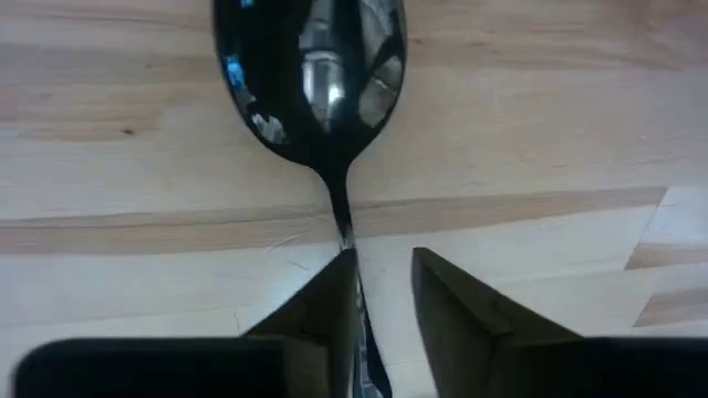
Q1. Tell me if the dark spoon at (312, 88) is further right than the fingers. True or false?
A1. false

